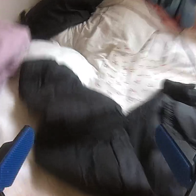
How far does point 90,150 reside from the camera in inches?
10.09

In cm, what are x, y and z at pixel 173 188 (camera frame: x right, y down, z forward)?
(13.8, 17.0, 21.4)

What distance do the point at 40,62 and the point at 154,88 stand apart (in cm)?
35.7

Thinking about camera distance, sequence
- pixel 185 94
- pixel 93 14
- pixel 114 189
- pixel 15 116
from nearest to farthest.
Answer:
pixel 114 189, pixel 15 116, pixel 185 94, pixel 93 14

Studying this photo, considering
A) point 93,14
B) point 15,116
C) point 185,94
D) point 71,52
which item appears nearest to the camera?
point 15,116

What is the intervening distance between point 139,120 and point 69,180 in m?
0.20

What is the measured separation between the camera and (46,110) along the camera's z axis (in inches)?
8.97

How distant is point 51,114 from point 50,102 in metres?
0.02

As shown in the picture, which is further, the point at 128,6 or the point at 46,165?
the point at 128,6

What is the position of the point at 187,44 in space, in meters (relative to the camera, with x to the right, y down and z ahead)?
(0.447, -0.253, 0.610)

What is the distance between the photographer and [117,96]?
1.481 ft

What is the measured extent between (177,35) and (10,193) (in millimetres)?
895

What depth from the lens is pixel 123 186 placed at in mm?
212

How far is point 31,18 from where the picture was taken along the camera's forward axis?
523 mm

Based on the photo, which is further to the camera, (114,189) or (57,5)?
(57,5)

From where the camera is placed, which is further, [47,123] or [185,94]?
[185,94]

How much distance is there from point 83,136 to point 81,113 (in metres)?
0.06

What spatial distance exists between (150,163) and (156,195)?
2.61 inches

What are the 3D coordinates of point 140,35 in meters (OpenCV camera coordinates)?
(0.187, -0.264, 0.586)

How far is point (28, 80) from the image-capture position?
0.28 m

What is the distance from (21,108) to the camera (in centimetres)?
26.8

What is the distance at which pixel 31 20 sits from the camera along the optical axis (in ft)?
1.72

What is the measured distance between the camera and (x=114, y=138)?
289 millimetres
